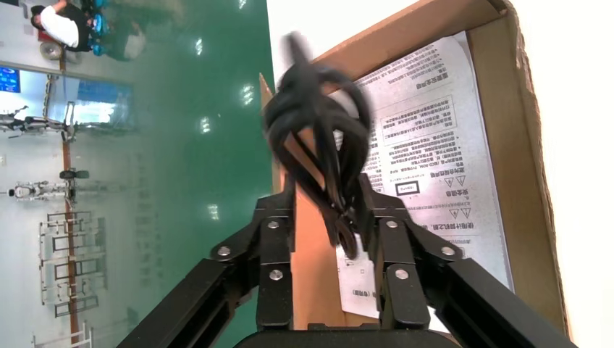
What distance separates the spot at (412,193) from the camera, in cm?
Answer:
23.5 cm.
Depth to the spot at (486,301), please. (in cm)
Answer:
8.5 cm.
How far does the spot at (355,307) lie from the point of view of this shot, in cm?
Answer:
28.1 cm.
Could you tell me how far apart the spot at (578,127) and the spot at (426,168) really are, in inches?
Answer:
3.4 in.
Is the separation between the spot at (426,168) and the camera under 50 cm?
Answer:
Yes.
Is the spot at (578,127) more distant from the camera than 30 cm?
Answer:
No.
